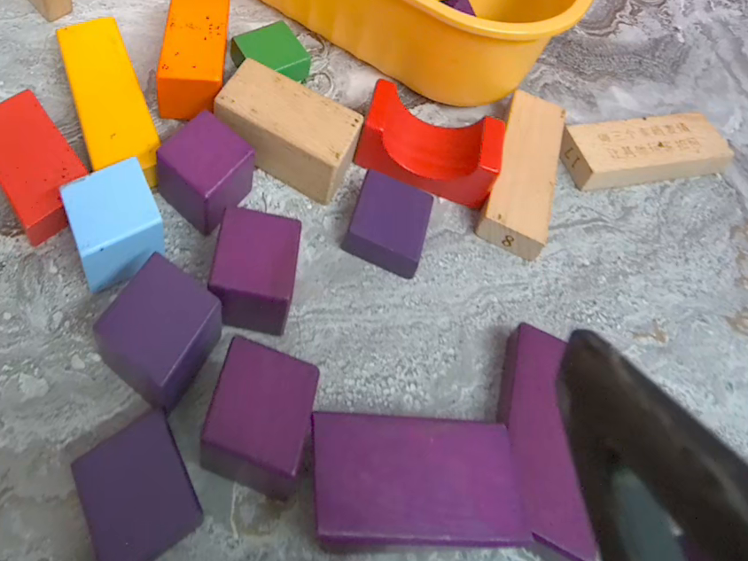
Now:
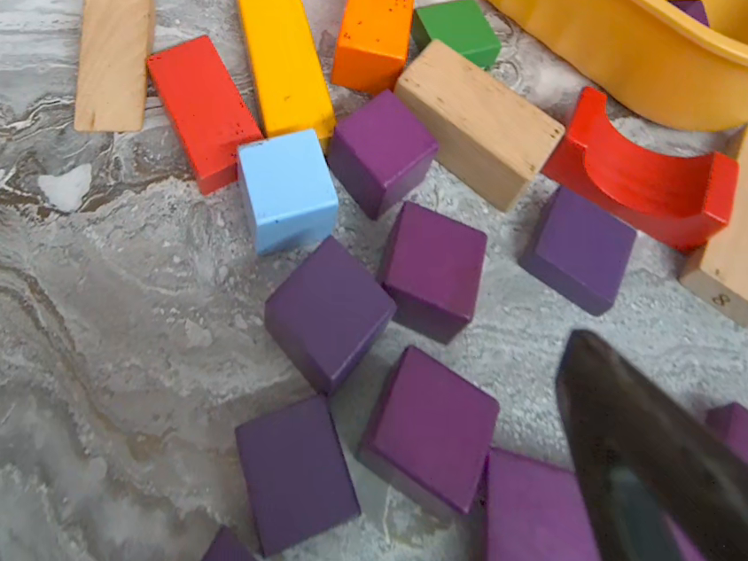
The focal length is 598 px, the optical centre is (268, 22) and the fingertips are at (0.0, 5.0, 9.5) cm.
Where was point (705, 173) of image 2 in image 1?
[479, 134]
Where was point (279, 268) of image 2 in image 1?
[115, 301]
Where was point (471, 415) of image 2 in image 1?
[294, 385]
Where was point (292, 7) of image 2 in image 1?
[114, 51]
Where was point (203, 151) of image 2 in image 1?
[28, 200]
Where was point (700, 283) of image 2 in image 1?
[489, 230]
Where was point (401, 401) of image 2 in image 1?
[228, 389]
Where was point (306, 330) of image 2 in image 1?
[133, 347]
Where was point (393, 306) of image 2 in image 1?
[217, 304]
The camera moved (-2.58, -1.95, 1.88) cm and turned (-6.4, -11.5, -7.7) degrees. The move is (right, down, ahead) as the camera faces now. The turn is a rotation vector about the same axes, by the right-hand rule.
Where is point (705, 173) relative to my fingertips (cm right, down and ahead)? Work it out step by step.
Match in image 1: (479, 134)
Lens distortion: small
With the camera's turn undone = (479, 134) rotated by (6.4, 11.5, 7.7) degrees = (606, 111)
Parallax in x = 606 − 705 = -99 px
Pixels from centre = 606 − 268 = 338 px
Depth = (focal length × move right − pixels from centre × move ahead) ÷ parallax = (598 × (-2.58) − 338 × 1.88) ÷ (-99) = (-1542.84 − 635.44) ÷ (-99) = -2178.28 ÷ (-99) = 22.0 cm
Right of the camera ≈ 16.1 cm
Down from the camera ≈ 5.2 cm
Offset = (right, down, depth) − fingertips = (16.1, 5.2, 22.0) − (0.0, 5.0, 9.5) = (16.1, 0.2, 12.5) cm
Would the fingertips close on that exact spot? no
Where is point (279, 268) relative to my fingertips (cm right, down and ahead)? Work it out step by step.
Match in image 1: (115, 301)
Lens distortion: small
With the camera's turn undone = (115, 301) rotated by (6.4, 11.5, 7.7) degrees = (213, 202)
Parallax in x = 213 − 279 = -66 px
Pixels from centre = 213 − 268 = -55 px
Depth = (focal length × move right − pixels from centre × move ahead) ÷ parallax = (598 × (-2.58) − (-55) × 1.88) ÷ (-66) = (-1542.84 − (-103.4)) ÷ (-66) = -1439.44 ÷ (-66) = 21.8 cm
Right of the camera ≈ 0.4 cm
Down from the camera ≈ 8.4 cm
Offset = (right, down, depth) − fingertips = (0.4, 8.4, 21.8) − (0.0, 5.0, 9.5) = (0.4, 3.4, 12.3) cm
Would the fingertips close on that exact spot? no
